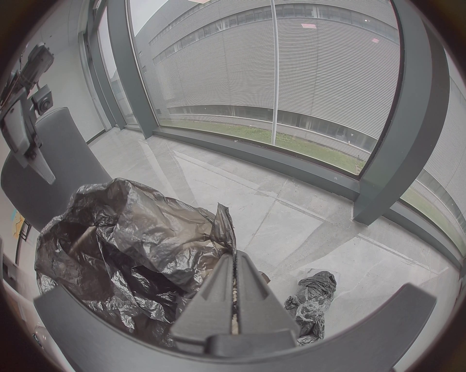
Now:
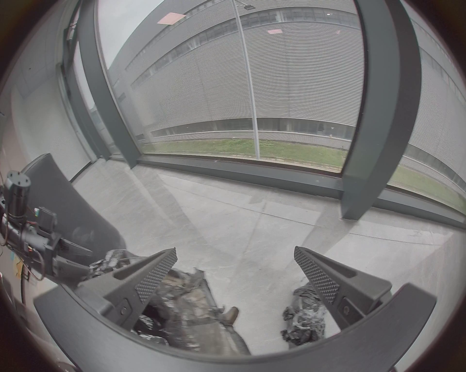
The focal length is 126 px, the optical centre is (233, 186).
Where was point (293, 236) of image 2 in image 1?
[305, 227]
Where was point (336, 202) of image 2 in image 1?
[350, 203]
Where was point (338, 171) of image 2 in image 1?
[357, 173]
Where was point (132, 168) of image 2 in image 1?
[147, 138]
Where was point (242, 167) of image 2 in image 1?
[262, 151]
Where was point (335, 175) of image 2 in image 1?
[353, 177]
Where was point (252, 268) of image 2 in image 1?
[260, 251]
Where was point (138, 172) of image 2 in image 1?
[153, 142]
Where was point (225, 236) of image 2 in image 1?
[236, 216]
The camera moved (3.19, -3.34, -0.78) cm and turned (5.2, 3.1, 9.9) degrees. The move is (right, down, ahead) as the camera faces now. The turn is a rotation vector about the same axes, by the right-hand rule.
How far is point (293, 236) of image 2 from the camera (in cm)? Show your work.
Match in image 1: (305, 227)
Lens distortion: too large to triangulate
Estimated depth: about 32.0 cm
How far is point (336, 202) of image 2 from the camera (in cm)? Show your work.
Match in image 1: (350, 203)
Lens distortion: too large to triangulate
Estimated depth: about 35.5 cm
